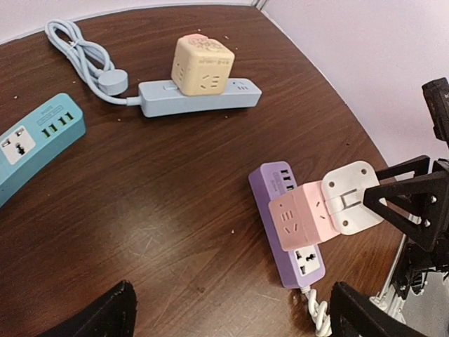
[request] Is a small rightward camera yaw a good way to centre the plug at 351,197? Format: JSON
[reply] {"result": "yes"}
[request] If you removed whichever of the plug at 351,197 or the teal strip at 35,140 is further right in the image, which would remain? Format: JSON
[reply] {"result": "the teal strip"}
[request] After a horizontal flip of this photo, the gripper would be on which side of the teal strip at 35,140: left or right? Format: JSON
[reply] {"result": "left"}
